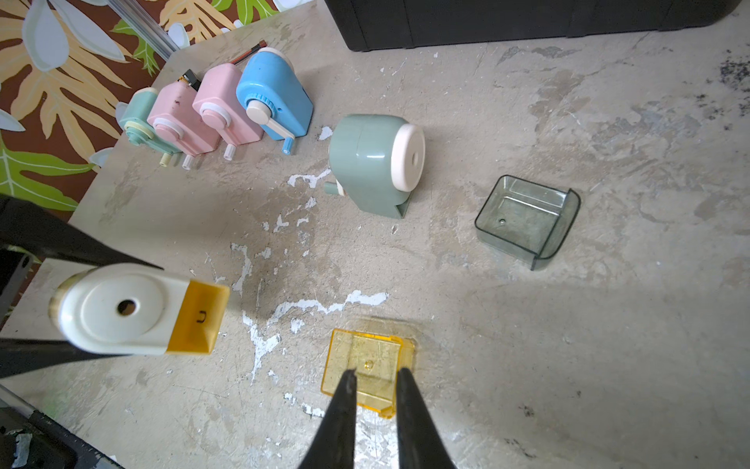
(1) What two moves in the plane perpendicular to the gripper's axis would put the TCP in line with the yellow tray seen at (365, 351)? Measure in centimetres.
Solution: left by 0.8 cm, then down by 9.6 cm
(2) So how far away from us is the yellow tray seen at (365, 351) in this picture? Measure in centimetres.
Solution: 22.4 cm
